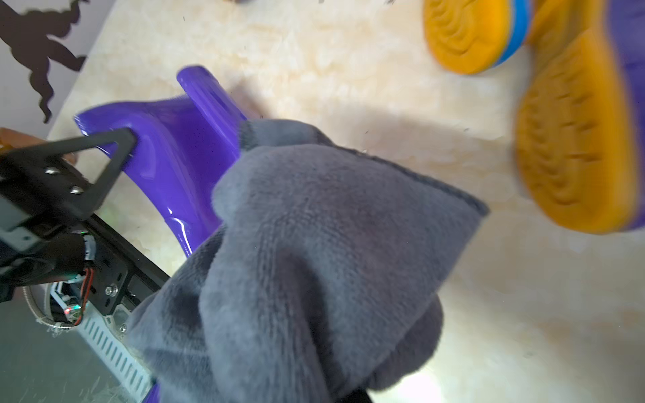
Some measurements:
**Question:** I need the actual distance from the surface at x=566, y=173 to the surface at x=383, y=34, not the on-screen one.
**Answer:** approximately 0.223 m

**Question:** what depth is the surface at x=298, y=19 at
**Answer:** approximately 0.313 m

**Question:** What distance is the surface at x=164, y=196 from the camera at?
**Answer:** approximately 0.221 m

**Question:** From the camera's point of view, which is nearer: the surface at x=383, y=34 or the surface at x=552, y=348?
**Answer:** the surface at x=552, y=348

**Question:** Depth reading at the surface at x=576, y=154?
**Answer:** approximately 0.144 m

